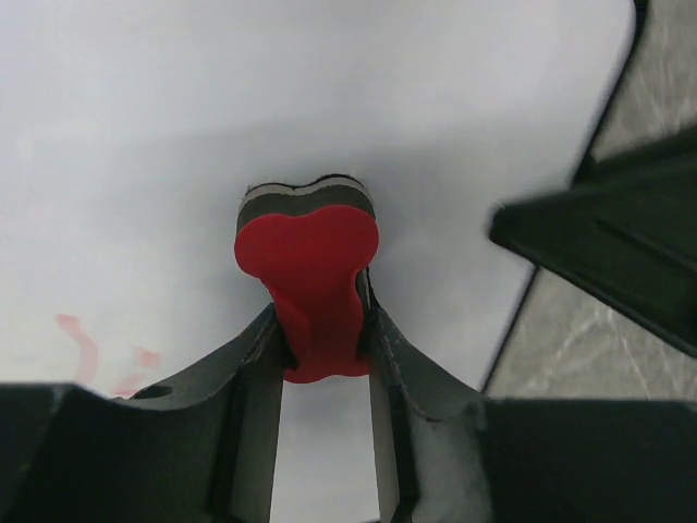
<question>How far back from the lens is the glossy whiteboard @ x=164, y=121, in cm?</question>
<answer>11.1 centimeters</answer>
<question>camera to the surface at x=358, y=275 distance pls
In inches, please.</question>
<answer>4.9 inches</answer>
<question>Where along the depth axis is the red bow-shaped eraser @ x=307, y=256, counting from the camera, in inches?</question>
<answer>4.5 inches</answer>
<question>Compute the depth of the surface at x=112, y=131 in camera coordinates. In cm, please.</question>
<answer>10.7 centimeters</answer>
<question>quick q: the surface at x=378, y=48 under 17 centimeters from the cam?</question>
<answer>yes</answer>
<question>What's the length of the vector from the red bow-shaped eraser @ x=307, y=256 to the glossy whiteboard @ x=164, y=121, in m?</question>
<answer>0.052 meters</answer>
